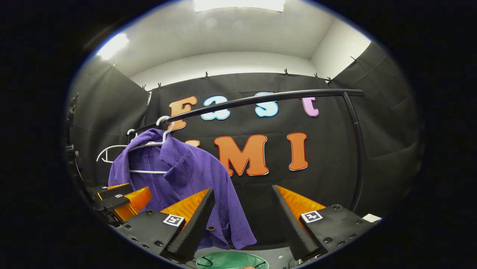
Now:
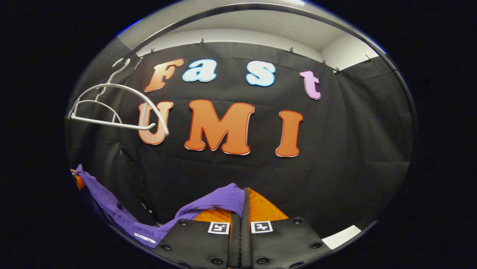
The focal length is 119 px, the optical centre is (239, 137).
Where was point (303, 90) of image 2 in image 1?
[303, 111]
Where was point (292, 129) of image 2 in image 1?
[299, 147]
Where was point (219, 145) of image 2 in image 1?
[244, 170]
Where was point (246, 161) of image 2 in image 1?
[267, 179]
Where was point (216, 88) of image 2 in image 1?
[233, 124]
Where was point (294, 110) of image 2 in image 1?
[298, 131]
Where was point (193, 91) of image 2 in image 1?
[214, 129]
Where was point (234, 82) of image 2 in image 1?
[246, 116]
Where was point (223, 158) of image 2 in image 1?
[249, 180]
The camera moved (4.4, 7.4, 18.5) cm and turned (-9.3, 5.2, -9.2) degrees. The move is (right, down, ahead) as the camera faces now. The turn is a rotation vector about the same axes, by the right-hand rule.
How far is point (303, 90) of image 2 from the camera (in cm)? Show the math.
In image 1: (303, 111)
Lens distortion: too large to triangulate
Estimated depth ~ 72.2 cm
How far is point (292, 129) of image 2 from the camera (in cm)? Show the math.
In image 1: (299, 147)
Lens distortion: too large to triangulate
Estimated depth ~ 69.1 cm
